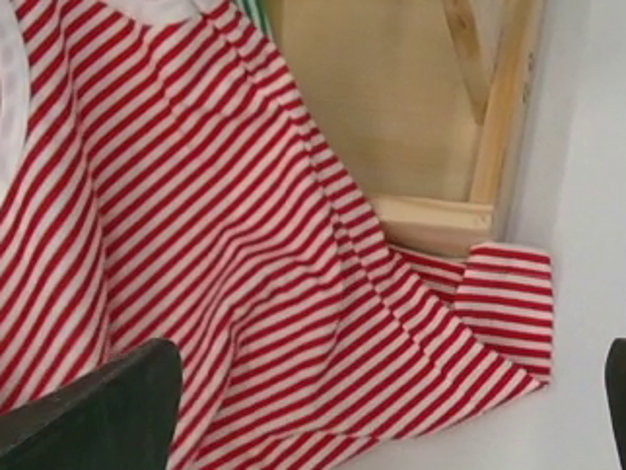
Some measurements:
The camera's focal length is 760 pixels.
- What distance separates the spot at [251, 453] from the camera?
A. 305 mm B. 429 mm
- B
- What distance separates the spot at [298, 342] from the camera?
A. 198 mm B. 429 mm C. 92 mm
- B
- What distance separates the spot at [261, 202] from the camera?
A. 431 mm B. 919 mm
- A
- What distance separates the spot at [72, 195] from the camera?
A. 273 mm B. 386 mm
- B
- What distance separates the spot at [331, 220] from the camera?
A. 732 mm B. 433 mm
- B
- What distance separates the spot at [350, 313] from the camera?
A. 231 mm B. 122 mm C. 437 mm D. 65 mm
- C
